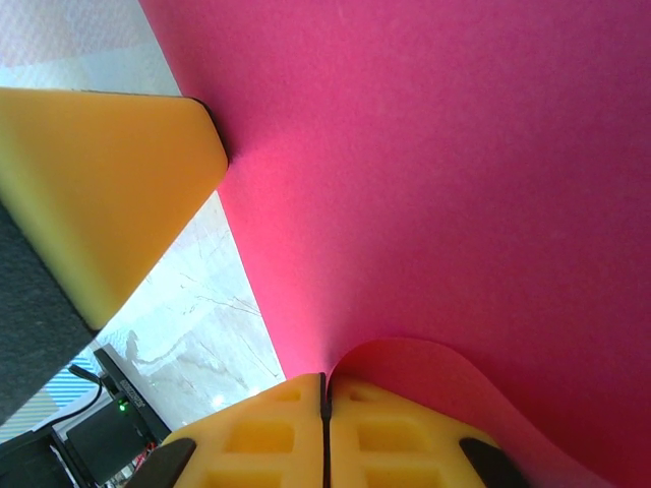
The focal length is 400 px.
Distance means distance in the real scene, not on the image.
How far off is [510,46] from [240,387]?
14.2cm

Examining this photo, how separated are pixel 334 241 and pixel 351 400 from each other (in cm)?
3.1

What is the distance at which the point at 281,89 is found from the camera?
0.204 ft

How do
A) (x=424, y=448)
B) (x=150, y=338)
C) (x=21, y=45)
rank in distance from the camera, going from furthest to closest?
(x=150, y=338) > (x=21, y=45) > (x=424, y=448)

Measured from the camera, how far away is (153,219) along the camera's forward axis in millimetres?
63

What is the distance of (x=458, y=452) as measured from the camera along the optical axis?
0.06m

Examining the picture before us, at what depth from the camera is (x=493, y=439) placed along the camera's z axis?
0.06 meters

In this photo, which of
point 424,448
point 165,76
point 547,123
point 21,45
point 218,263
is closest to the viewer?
point 547,123

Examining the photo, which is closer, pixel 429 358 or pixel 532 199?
pixel 532 199

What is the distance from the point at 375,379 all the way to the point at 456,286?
0.03 meters

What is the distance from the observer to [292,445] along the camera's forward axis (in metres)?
0.06

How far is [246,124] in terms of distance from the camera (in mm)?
72

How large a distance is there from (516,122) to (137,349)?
0.29 meters

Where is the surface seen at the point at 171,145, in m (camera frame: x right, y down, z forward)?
(-0.025, -0.016, 0.066)

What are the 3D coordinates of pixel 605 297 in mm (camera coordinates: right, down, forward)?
(30, 6, 42)

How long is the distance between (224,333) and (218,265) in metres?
0.03

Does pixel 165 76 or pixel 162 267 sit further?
pixel 162 267

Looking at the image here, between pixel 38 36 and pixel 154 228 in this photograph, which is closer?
pixel 154 228

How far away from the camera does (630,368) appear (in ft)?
0.14

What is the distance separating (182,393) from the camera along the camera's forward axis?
0.774 ft

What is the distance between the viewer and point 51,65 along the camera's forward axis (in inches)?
5.31

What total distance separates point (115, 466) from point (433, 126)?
44.3 centimetres

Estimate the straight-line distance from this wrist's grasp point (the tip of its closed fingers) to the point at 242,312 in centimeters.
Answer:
3.6

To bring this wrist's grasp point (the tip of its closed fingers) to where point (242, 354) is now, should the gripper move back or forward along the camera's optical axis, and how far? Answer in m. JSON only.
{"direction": "forward", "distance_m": 0.038}

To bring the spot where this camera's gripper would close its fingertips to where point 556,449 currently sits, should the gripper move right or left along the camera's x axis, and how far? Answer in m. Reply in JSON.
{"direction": "right", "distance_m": 0.032}

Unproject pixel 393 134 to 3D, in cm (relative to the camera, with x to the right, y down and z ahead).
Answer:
(0.9, -1.4, 5.2)

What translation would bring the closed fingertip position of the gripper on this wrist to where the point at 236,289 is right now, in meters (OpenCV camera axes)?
(-0.025, -0.023, 0.017)
